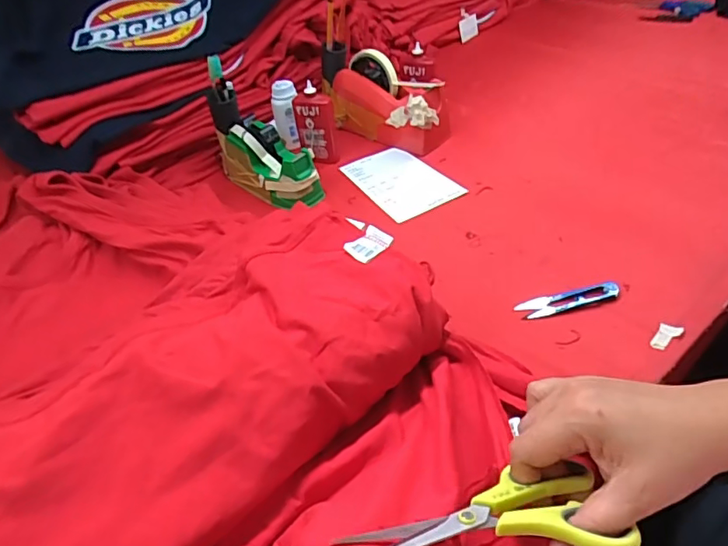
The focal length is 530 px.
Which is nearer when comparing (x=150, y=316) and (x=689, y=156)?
(x=150, y=316)

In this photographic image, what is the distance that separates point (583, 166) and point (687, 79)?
315mm

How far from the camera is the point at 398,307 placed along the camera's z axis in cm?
44.6

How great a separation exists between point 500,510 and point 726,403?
0.516 ft

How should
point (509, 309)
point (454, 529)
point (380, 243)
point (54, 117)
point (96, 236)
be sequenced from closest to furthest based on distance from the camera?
point (454, 529) < point (380, 243) < point (509, 309) < point (96, 236) < point (54, 117)

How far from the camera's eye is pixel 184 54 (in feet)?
2.537

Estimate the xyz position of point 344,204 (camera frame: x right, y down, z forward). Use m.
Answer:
(-0.026, -0.091, 0.708)

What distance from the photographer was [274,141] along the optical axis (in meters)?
0.720

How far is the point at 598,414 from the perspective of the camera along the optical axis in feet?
1.065

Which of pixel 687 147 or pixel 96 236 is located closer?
pixel 96 236

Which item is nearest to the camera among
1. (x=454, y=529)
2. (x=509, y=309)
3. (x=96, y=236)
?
(x=454, y=529)

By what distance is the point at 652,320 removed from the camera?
0.522m

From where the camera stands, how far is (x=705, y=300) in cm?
53.3

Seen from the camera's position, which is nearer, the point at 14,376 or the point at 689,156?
the point at 14,376

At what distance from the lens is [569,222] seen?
0.648m

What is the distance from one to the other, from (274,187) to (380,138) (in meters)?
0.206

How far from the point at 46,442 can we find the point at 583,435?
1.194 ft

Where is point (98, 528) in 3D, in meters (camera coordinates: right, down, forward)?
(-0.176, 0.170, 0.350)

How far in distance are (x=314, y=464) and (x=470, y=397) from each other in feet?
0.461

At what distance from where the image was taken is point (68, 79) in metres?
0.713

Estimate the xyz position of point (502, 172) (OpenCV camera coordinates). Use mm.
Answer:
(193, -141, 738)

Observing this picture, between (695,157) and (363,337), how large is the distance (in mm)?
598

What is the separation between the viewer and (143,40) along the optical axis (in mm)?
790
